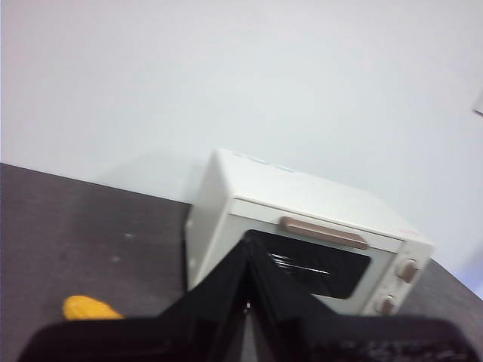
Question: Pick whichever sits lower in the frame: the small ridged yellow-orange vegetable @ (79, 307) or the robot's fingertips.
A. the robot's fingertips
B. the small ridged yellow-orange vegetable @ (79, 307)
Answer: B

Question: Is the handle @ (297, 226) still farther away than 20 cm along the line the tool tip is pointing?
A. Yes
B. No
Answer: A

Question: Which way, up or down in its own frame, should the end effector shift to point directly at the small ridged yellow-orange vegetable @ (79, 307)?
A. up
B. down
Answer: B

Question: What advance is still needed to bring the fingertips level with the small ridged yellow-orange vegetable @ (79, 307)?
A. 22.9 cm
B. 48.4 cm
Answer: A

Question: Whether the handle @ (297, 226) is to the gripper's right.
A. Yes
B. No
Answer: A

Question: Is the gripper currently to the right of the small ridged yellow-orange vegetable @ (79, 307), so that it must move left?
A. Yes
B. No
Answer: A

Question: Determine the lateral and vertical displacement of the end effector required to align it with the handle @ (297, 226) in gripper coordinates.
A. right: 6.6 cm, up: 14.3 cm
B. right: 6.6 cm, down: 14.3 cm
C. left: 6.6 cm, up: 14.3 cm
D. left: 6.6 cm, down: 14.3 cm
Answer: B

